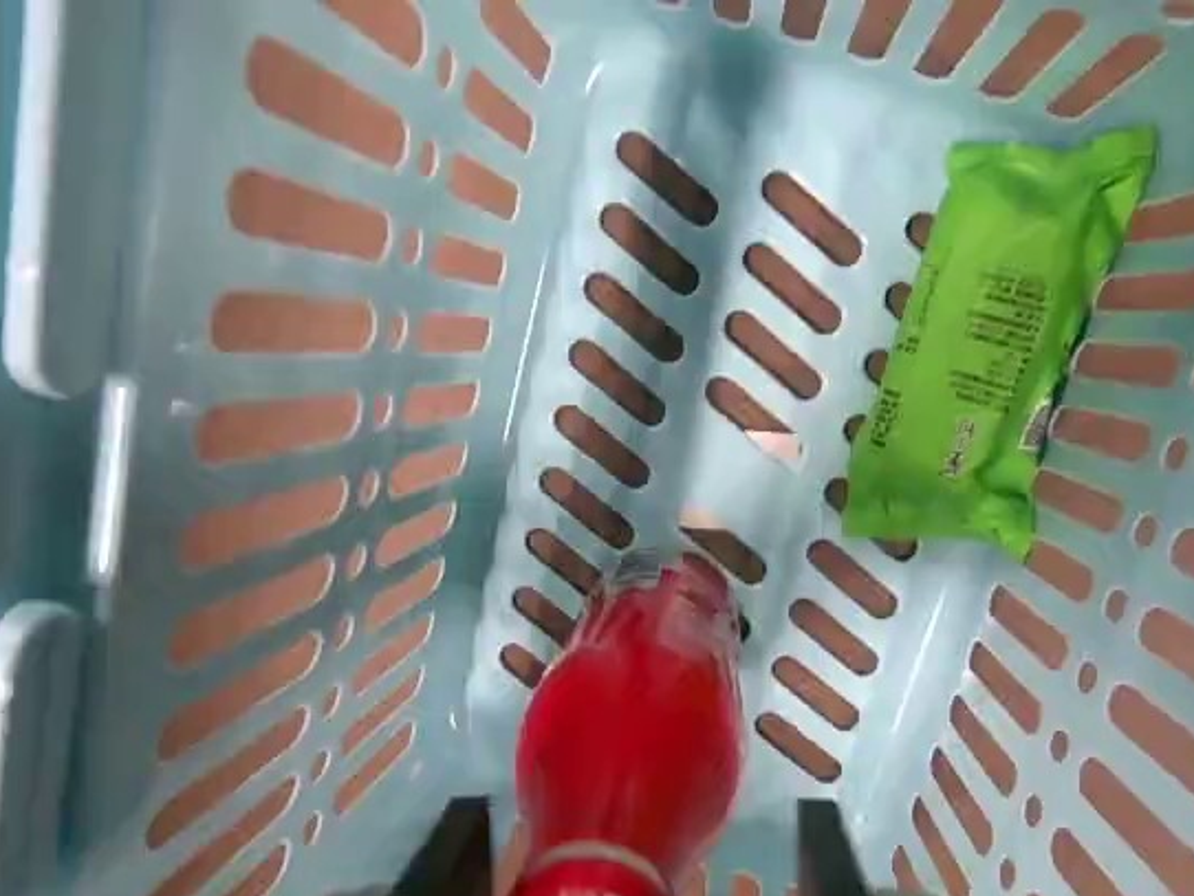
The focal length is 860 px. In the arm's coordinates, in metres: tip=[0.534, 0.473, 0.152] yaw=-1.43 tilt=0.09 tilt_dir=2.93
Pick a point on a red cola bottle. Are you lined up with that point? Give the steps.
Red cola bottle: at (628, 771)
Spot straight below the gripper: (648, 830)
Offset right in the image ≈ -0.002 m
Offset up in the image ≈ 0.011 m
Image right, in the arm's axes = (cos(yaw), sin(yaw)) = (cos(-1.43), sin(-1.43)) = (0.140, -0.990)
Image up, in the arm's axes = (-sin(yaw), cos(yaw)) = (0.990, 0.140)
Move = offset right × image right + offset up × image up = -0.002 × (0.140, -0.990) + 0.011 × (0.990, 0.140) = (0.011, 0.004) m
New position = tip + move = (0.534, 0.473) + (0.011, 0.004) = (0.545, 0.477) m
Distance to move = √(0.011² + 0.004²) = 0.012 m
Lined up (within 0.02 m)? 0.012 < 0.02, so yes
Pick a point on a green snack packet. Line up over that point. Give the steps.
Green snack packet: at (990, 340)
Spot straight below the gripper: (648, 830)
Offset right in the image ≈ 0.086 m
Offset up in the image ≈ 0.088 m
Image right, in the arm's axes = (cos(yaw), sin(yaw)) = (cos(-1.43), sin(-1.43)) = (0.140, -0.990)
Image up, in the arm's axes = (-sin(yaw), cos(yaw)) = (0.990, 0.140)
Move = offset right × image right + offset up × image up = 0.086 × (0.140, -0.990) + 0.088 × (0.990, 0.140) = (0.099, -0.073) m
New position = tip + move = (0.534, 0.473) + (0.099, -0.073) = (0.633, 0.400) m
Distance to move = √(0.099² + (-0.073)²) = 0.123 m
Lined up before moving (within 0.02 m)? 0.123 ≥ 0.02, so no
